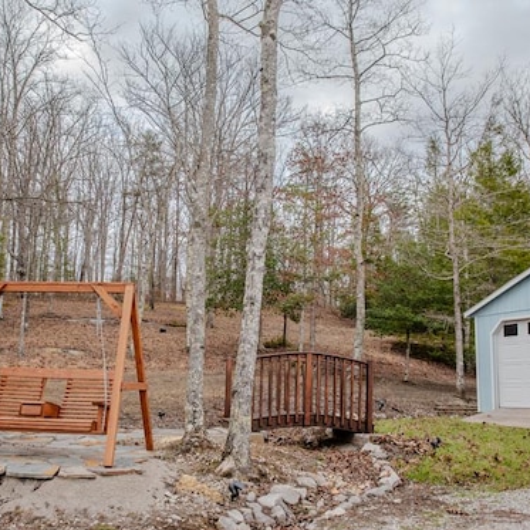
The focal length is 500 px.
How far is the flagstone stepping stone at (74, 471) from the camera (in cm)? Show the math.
Edge pixels: (56, 474), (97, 475)
Actual size ≈ 32.6 cm
Size in pixels = √((97 - 56)² + (475 - 474)²) = 41 px
Depth = focal length × actual size / size in pixels = 500 × 32.6 / 41 = 397.6 cm
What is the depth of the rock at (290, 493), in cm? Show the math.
Edge pixels: (270, 487), (304, 498)
Actual size ≈ 34.1 cm
Size in pixels = √((304 - 270)² + (498 - 487)²) = 36 px
Depth = focal length × actual size / size in pixels = 500 × 34.1 / 36 = 473.6 cm
